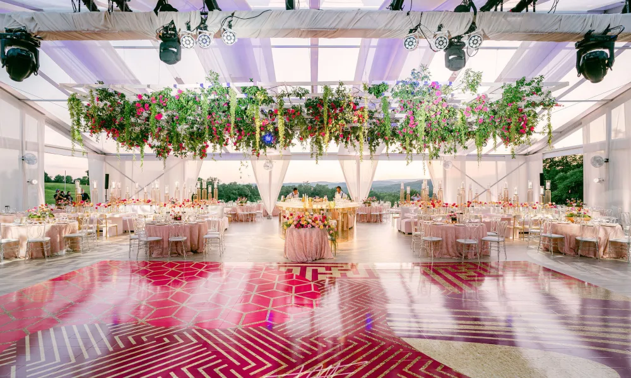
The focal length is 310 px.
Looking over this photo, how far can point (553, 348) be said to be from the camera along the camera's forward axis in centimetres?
297

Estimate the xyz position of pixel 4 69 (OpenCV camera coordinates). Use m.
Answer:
(-8.32, -3.20, 8.41)

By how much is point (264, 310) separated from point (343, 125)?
3.94 meters

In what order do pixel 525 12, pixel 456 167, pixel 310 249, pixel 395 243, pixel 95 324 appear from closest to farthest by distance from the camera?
pixel 95 324
pixel 525 12
pixel 310 249
pixel 395 243
pixel 456 167

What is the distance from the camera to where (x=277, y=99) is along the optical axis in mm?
6191

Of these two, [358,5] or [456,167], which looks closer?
[358,5]

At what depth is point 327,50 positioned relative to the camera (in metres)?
7.14

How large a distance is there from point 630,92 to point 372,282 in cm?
967

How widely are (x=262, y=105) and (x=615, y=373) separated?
6.10 meters

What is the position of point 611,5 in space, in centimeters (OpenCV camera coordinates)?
(531, -330, 564)

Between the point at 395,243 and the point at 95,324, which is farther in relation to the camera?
the point at 395,243

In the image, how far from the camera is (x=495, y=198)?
47.0ft

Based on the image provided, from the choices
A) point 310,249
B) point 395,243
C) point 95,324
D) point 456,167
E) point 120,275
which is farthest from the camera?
point 456,167

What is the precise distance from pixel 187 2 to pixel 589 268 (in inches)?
338

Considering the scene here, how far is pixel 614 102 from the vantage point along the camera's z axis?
9289 mm

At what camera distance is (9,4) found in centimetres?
539

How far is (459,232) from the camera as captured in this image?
6.78m

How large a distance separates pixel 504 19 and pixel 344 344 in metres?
4.48

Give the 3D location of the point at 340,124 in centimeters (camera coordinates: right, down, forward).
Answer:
(50, -129, 629)

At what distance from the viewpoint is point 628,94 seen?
28.9 feet

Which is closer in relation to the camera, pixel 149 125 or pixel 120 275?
pixel 120 275

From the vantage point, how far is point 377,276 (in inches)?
206

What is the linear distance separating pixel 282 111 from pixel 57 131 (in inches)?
386
